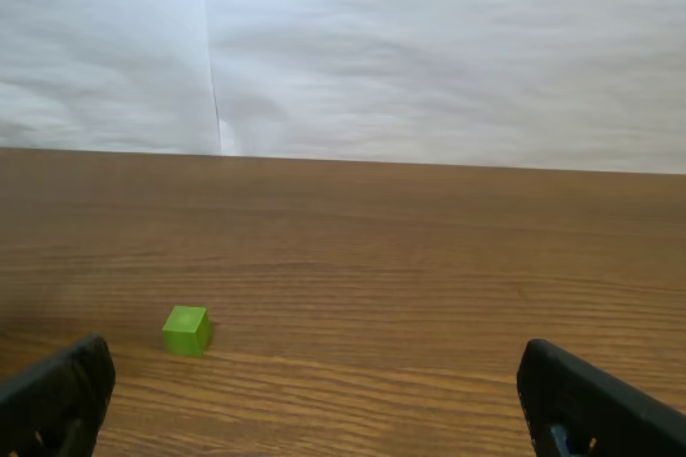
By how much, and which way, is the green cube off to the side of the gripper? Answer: 9.6 centimetres to the left
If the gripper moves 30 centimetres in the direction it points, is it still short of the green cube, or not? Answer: no
